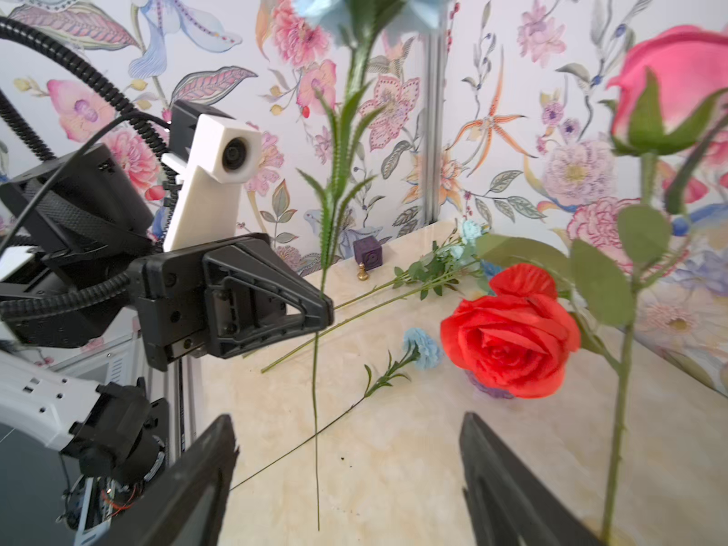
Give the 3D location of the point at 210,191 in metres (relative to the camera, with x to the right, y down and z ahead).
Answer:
(-0.092, -0.045, 0.175)

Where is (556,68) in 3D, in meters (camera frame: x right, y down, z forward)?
(0.315, -0.314, 0.510)

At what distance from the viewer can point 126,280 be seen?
7.57 inches

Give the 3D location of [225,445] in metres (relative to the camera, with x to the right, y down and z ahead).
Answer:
(-0.042, 0.048, 0.090)

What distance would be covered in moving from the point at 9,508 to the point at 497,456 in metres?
0.720

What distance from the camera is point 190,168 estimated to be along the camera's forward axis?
0.163m

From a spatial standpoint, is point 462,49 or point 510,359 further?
point 462,49

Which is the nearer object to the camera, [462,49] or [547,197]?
[547,197]

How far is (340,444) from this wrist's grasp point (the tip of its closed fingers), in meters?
0.422

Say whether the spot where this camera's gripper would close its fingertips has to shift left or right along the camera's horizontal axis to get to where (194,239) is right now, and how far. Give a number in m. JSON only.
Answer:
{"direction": "left", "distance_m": 0.101}

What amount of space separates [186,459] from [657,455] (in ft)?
1.899

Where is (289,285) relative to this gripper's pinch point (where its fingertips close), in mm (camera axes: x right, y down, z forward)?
(-37, -41, 73)

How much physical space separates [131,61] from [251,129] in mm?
491

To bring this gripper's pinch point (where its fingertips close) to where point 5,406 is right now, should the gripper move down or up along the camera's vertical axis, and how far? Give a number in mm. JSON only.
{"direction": "down", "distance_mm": 88}

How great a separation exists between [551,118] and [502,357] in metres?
0.506

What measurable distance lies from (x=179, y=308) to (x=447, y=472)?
0.415 m

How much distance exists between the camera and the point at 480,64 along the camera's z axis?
0.631 metres

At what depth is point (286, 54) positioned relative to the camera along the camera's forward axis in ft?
1.852

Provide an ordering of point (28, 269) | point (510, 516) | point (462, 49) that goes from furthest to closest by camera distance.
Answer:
point (462, 49) > point (28, 269) > point (510, 516)

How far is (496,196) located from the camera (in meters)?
0.710

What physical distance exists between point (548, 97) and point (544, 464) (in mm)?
537

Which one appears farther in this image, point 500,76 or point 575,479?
point 500,76

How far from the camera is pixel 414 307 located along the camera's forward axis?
661 millimetres

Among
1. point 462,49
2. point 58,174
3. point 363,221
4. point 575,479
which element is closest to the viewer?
point 58,174

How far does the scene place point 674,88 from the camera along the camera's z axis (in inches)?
6.52

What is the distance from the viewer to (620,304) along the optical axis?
6.92 inches

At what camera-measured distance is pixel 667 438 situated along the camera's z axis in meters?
0.442
